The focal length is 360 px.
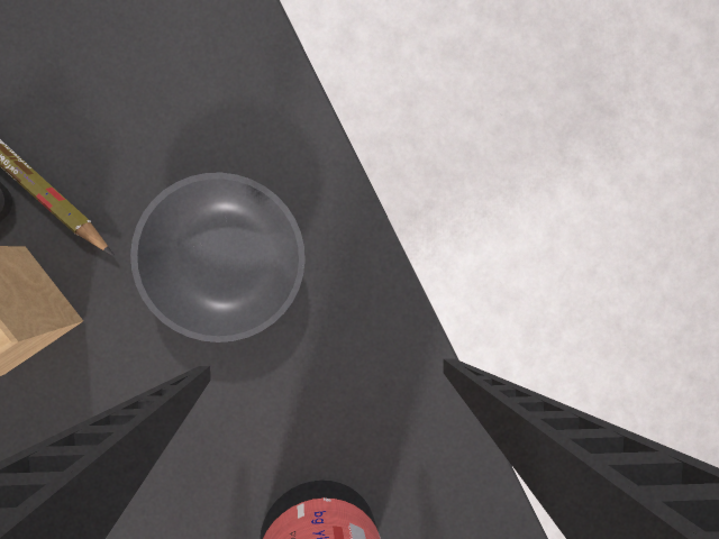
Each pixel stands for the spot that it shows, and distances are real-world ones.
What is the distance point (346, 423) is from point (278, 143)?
15.9 cm

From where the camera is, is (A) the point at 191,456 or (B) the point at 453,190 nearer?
(A) the point at 191,456

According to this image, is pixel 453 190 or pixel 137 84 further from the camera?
pixel 453 190

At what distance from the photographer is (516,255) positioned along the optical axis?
1203mm

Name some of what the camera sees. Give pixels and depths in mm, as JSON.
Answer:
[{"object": "pencil", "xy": [32, 181], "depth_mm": 157}, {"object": "bowl", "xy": [217, 257], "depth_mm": 179}]

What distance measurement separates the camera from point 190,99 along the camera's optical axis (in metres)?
0.177

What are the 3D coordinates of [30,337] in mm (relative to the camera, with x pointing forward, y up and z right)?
(134, -28, -134)

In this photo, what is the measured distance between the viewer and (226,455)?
188mm

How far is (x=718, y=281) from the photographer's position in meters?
1.351

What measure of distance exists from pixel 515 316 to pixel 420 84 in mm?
795

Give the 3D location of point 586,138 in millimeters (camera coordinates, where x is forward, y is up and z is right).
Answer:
(1233, 428, 735)

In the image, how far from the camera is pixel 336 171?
19.3cm

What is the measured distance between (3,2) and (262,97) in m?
0.130

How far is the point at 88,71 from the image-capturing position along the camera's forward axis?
0.549ft

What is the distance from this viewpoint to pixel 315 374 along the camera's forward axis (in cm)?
19.6

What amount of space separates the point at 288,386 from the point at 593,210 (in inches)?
53.27

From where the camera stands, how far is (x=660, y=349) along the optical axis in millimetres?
1319

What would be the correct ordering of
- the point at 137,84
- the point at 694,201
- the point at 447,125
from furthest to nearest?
the point at 694,201, the point at 447,125, the point at 137,84
